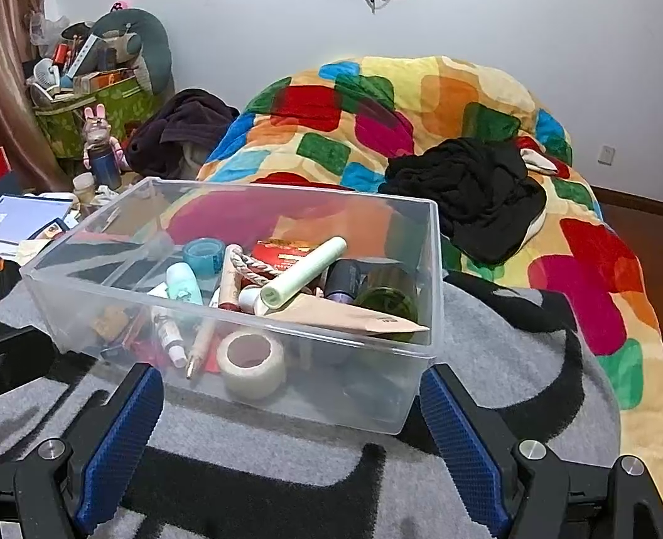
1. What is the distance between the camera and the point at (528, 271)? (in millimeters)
About 515 mm.
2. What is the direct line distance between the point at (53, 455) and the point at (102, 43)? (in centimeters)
About 203.7 cm.
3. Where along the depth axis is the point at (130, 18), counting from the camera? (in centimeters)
About 142.6 cm.
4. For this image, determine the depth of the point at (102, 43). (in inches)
About 55.0 in.
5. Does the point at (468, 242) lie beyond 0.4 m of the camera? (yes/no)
Yes.
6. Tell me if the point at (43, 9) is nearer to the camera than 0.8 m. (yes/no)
No.
